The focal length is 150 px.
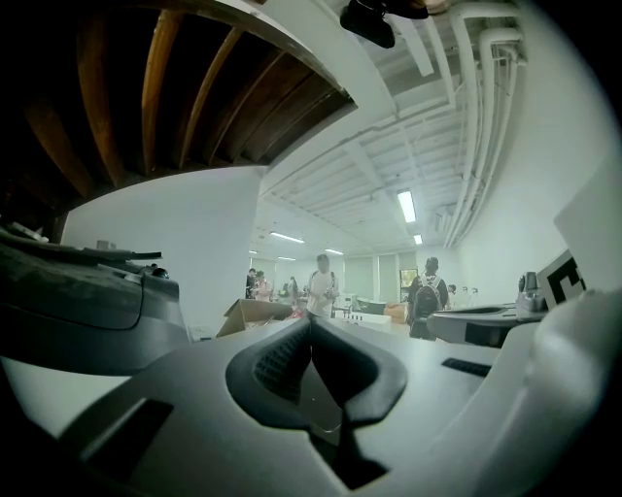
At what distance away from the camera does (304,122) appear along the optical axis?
1.217 metres

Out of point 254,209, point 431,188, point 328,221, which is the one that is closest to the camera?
point 254,209

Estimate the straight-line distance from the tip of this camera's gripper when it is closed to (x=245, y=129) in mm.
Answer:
1501

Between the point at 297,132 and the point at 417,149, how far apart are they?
1482mm

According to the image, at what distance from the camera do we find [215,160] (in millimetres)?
1250

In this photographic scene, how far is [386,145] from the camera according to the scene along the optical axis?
1.449 meters

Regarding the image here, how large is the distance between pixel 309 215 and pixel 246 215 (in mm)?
1942

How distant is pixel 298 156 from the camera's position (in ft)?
4.883

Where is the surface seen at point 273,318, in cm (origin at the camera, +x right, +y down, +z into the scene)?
(-32.8, 67.3, 126.3)

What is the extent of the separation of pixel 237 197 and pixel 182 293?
1172mm

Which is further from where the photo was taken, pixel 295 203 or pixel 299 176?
pixel 295 203

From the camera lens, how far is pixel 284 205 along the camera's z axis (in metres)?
2.929

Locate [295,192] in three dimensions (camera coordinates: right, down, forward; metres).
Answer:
(-0.238, -0.992, 2.588)

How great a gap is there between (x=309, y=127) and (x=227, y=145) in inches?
33.08

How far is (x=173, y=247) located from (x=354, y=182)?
2530 millimetres

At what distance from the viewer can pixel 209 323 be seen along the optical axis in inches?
48.57

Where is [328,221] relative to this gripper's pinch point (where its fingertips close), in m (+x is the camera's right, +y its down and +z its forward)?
(0.528, -0.722, 3.759)

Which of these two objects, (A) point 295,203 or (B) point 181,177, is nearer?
(B) point 181,177

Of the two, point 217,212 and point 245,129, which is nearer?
point 245,129

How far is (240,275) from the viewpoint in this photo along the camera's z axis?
1.556m

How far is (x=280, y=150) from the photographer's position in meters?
1.590

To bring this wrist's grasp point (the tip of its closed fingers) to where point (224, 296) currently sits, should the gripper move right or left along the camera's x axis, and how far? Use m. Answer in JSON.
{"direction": "left", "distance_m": 0.902}

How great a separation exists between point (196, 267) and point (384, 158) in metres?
2.549

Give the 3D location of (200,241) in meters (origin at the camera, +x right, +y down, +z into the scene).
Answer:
(-1.057, -0.053, 1.246)

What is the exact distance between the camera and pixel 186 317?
1068 mm

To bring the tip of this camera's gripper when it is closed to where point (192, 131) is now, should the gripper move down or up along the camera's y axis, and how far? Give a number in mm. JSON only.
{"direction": "up", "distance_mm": 935}

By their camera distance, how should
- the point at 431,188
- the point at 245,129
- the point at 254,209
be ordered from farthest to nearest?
the point at 431,188
the point at 254,209
the point at 245,129
